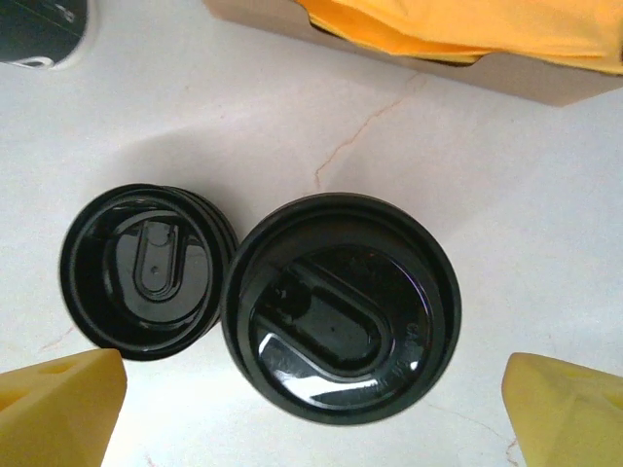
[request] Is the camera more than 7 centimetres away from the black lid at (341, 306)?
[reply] yes
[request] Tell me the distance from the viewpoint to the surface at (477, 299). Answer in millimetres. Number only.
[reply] 228
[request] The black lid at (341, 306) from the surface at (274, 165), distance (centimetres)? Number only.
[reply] 12.4
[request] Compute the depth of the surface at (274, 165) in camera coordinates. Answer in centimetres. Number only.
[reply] 22.6
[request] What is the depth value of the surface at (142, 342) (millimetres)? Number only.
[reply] 197
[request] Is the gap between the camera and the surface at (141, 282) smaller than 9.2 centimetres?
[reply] no
